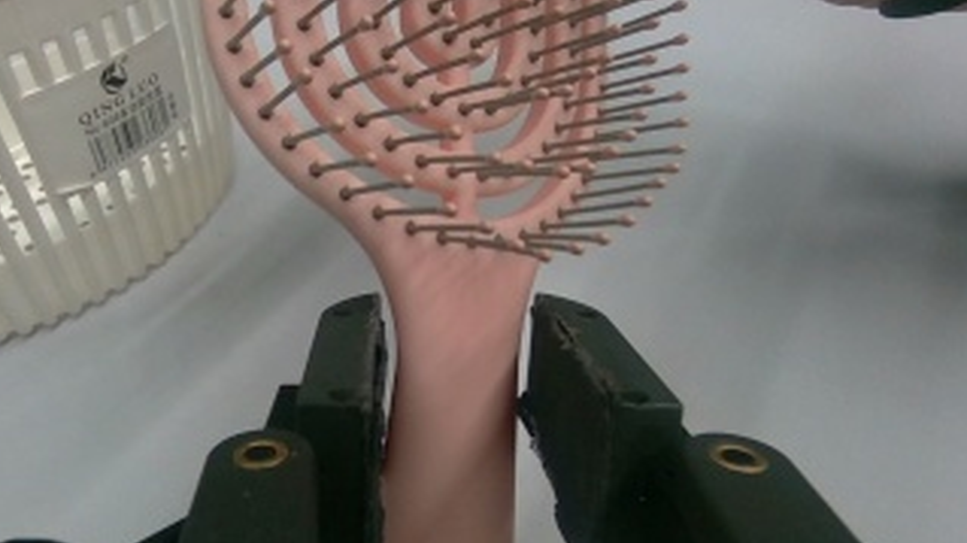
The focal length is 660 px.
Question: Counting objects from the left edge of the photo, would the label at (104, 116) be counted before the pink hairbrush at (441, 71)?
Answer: yes

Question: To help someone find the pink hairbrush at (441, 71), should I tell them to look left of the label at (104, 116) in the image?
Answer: no

